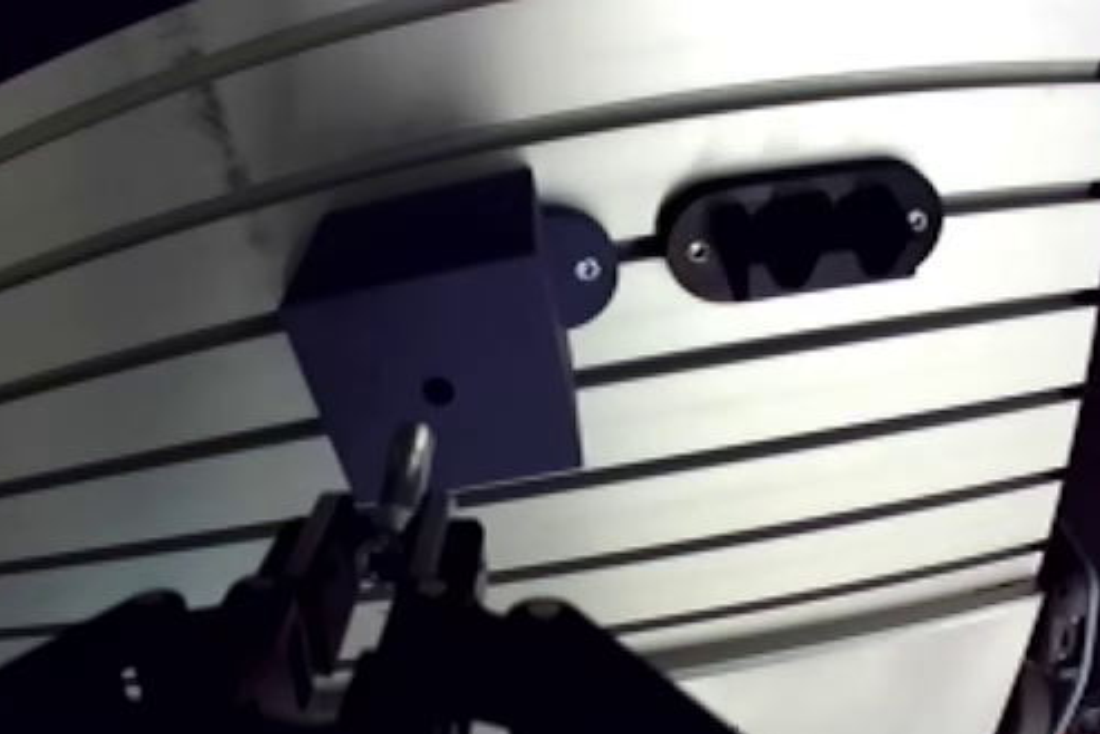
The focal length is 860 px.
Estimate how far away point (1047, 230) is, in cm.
28.9
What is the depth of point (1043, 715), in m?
0.46
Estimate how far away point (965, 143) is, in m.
0.27
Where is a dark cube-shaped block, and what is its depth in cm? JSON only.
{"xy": [420, 317], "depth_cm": 23.3}
